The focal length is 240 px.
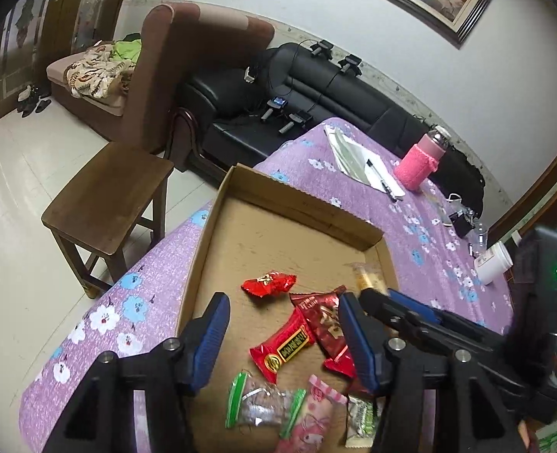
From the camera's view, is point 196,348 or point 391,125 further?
point 391,125

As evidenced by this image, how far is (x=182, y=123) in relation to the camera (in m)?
1.12

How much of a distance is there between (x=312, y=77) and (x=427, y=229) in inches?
47.56

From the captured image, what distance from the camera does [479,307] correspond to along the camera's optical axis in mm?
357

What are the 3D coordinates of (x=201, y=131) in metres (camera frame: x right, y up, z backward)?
(-0.395, 0.488, -1.109)

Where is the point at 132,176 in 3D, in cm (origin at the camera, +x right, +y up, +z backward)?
(-39.9, 14.0, -55.3)

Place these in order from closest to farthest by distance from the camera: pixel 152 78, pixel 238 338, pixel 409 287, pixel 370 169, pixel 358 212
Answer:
pixel 238 338 < pixel 409 287 < pixel 358 212 < pixel 370 169 < pixel 152 78

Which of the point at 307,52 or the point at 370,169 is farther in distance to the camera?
the point at 307,52

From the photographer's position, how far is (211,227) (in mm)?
192

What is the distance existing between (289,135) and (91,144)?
127.9cm

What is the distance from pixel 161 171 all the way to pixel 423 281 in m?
0.68

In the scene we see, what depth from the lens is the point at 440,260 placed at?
0.38 metres

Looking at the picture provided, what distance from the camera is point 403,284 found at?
29.5cm

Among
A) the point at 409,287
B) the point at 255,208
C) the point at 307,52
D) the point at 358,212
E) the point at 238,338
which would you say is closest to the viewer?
the point at 238,338

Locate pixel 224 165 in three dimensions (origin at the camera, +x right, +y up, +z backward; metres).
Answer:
(-0.284, 0.318, -1.191)

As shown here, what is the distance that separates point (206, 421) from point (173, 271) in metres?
0.12

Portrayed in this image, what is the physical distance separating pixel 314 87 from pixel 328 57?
30.5 cm

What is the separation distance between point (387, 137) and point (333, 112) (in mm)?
359

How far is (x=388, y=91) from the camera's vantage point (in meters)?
1.31

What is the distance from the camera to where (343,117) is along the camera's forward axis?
4.281ft

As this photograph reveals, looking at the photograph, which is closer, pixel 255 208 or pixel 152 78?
pixel 255 208

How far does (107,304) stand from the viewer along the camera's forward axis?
0.13 meters

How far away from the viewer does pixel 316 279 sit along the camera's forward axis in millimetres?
226
